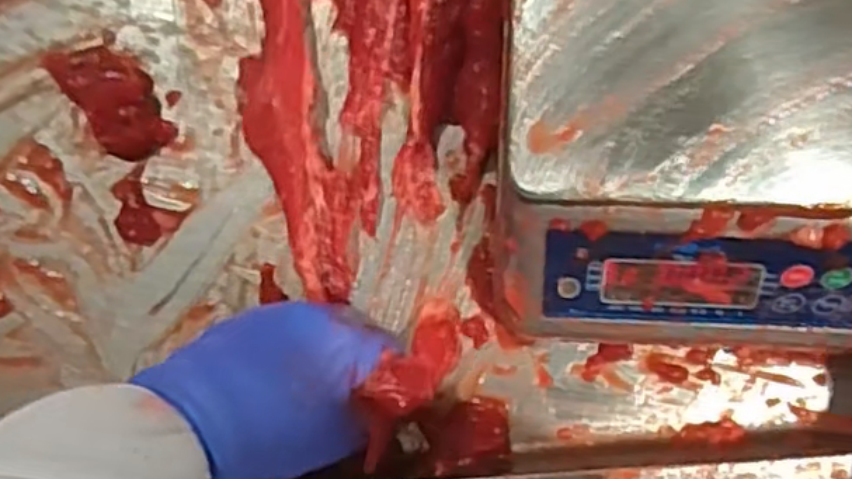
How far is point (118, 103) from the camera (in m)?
0.510
